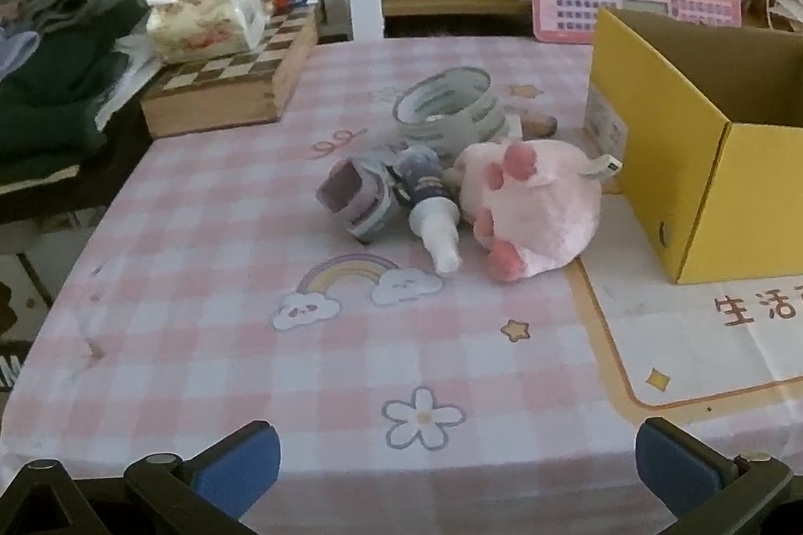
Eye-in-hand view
Which direction should the tissue pack be pushed, toward the camera or away from the camera, so it ends up the same distance from the lens as the pink plush toy?
Toward the camera
Panning which way, right or left, would be a mistake if you want the tissue pack centred in the shot?
Right
To bring the pink plush toy toward the tissue pack, should the gripper drag it rightward in the image?
No
Viewed upside down, would the tissue pack look lower in the photo than the small white-nozzled bottle at (433, 220)?
Yes
To centre the chessboard box at (231, 80), which direction would be counterproductive to pan, left or right?
Right
